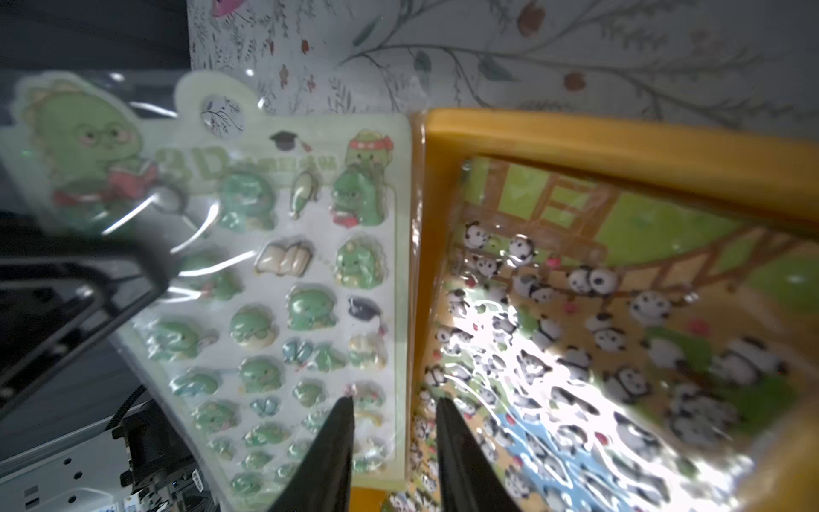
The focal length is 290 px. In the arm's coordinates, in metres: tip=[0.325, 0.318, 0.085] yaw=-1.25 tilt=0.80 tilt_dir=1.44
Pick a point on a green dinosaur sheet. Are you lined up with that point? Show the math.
Green dinosaur sheet: pixel (288, 288)
Where the gripper would land, going straight down: (469, 361)
Gap right in the picture ≈ -0.033 m
Gap up in the picture ≈ 0.038 m
Picture right, in the arm's axes = (cos(yaw), sin(yaw)) = (cos(-1.25), sin(-1.25)) = (0.315, -0.949)
Picture up, in the arm's axes = (-sin(yaw), cos(yaw)) = (0.949, 0.315)
Move = gap right × picture right + gap up × picture up = -0.033 × (0.315, -0.949) + 0.038 × (0.949, 0.315) = (0.026, 0.043) m
Goal = tip + move = (0.325, 0.318) + (0.026, 0.043) = (0.351, 0.361) m
Distance to move = √(0.026² + 0.043²) = 0.050 m
Lined up (within 0.02 m)? 0.050 ≥ 0.02, so no
